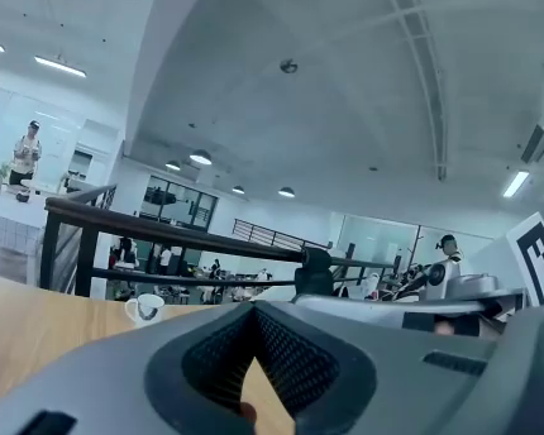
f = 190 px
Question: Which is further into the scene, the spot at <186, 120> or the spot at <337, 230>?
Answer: The spot at <337, 230> lies farther out.

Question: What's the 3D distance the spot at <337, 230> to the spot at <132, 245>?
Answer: Just about 6.38 m.

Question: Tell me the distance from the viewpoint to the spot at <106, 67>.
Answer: Looks like 2.12 m.

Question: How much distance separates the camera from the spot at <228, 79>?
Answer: Close to 2.52 m.

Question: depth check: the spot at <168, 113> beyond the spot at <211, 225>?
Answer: no

